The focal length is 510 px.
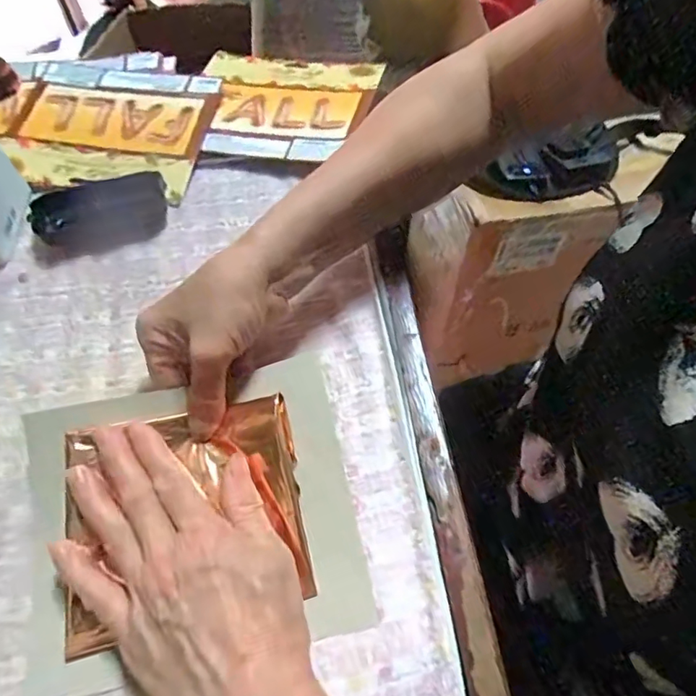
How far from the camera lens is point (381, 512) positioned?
319 mm

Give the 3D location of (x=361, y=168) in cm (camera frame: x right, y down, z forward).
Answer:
(0.9, -12.1, 33.8)

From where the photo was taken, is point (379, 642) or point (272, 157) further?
point (272, 157)

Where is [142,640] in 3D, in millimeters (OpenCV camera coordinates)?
(-103, 147, 256)

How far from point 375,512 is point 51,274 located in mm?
320

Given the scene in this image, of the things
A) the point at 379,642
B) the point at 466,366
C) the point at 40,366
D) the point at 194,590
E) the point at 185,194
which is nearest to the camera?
the point at 194,590

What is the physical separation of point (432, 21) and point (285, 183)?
1115 millimetres

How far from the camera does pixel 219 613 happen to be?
246 millimetres

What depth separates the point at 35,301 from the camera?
0.401 metres

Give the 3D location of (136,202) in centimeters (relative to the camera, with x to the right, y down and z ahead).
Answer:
(-18.3, -12.6, 43.4)

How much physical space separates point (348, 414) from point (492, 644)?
157 mm

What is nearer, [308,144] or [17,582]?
[17,582]

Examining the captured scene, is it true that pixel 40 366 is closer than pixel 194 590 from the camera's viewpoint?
No

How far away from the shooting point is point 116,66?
517 millimetres

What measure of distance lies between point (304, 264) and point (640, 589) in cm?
24.9

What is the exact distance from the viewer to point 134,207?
434 mm

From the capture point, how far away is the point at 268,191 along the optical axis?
45.6 cm

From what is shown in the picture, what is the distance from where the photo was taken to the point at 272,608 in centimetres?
25.2

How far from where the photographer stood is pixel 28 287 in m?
0.405

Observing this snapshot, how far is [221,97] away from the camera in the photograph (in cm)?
50.7

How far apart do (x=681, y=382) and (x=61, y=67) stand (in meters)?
0.600

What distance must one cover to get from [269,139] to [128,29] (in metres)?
0.994

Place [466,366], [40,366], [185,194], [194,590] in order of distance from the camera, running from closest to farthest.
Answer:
[194,590] → [40,366] → [185,194] → [466,366]
